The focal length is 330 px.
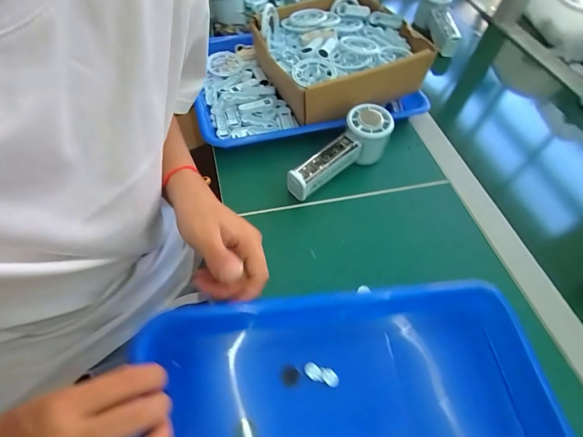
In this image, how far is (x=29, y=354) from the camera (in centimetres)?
31.3

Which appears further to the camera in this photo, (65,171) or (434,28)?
(434,28)

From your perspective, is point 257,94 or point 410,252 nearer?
point 257,94

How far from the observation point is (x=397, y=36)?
0.50 m

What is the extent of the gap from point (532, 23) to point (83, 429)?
2.948 ft

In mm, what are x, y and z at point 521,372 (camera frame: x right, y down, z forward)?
(200, 134, 290)

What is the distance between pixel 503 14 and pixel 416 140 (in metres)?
0.45

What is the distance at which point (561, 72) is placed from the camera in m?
0.58

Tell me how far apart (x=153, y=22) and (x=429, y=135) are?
0.45 metres

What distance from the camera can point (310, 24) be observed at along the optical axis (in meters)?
0.49

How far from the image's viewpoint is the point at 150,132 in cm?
26.1

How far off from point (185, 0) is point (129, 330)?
31.7cm

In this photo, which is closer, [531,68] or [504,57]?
[531,68]

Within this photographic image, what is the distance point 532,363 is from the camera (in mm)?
287

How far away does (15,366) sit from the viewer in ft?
1.00

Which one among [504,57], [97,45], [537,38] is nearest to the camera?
[97,45]

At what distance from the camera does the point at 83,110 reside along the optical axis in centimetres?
20.6

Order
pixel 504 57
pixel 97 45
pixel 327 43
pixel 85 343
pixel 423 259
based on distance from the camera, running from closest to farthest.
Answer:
pixel 97 45, pixel 85 343, pixel 327 43, pixel 423 259, pixel 504 57

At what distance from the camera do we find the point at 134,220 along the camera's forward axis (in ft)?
0.93

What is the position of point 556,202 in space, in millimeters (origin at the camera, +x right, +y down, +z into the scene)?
(1779, -107, 2234)

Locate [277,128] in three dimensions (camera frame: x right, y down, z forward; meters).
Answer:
(-0.019, -0.128, 0.473)

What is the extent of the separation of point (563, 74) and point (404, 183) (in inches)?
15.58

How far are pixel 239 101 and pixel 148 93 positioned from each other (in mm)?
251
